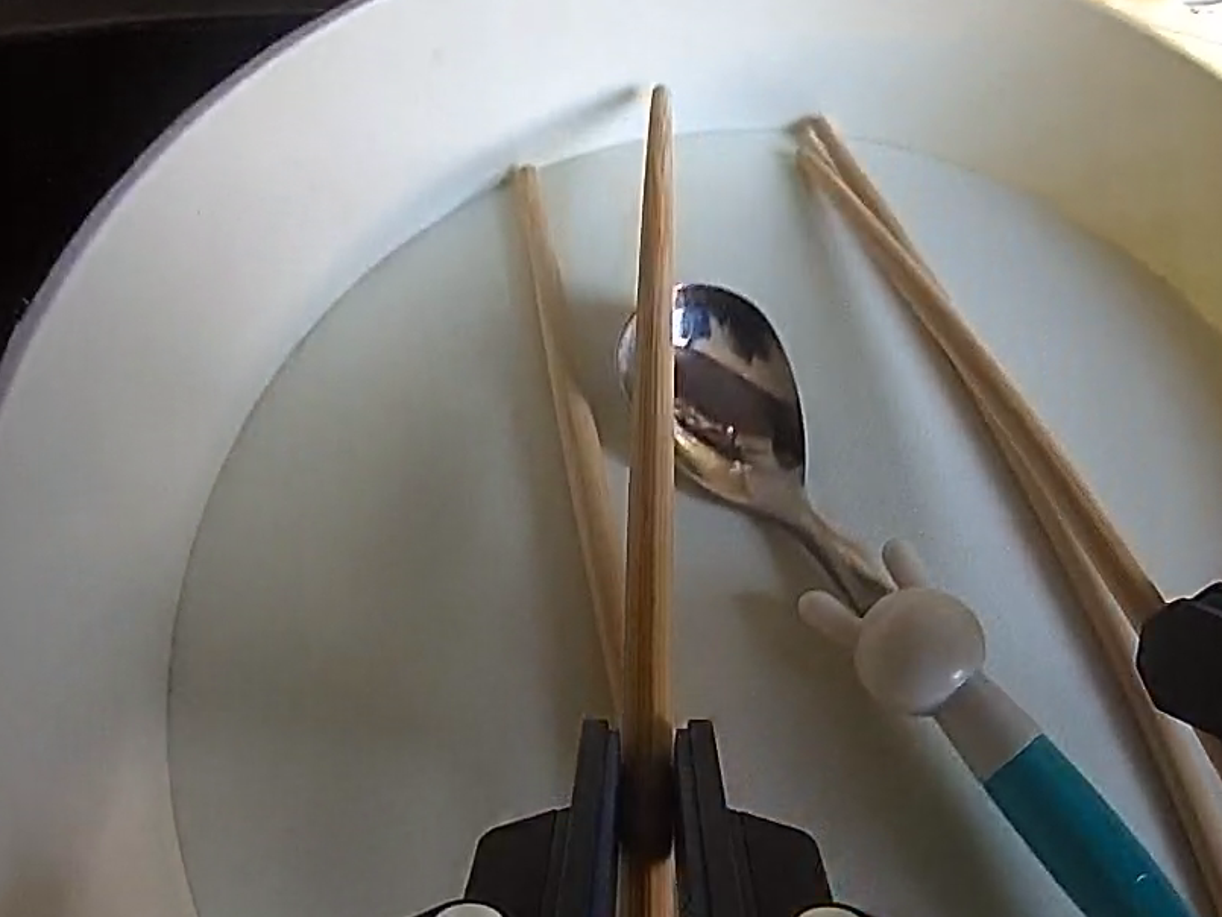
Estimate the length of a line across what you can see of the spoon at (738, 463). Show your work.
Real size: about 2.2 cm
Edges: (695, 483), (804, 434)
Size in pixels = sqrt((804 - 695)^2 + (483 - 434)^2) = 120 px
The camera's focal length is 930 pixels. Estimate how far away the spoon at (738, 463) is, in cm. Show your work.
Depth = focal length * real size / size in pixels = 930 * 2.2 / 120 = 17.1 cm
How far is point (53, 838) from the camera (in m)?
0.096
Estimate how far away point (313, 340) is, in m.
0.173
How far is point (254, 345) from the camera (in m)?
0.160
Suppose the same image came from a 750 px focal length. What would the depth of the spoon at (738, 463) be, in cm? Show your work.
Depth = focal length * real size / size in pixels = 750 * 2.2 / 120 = 13.8 cm
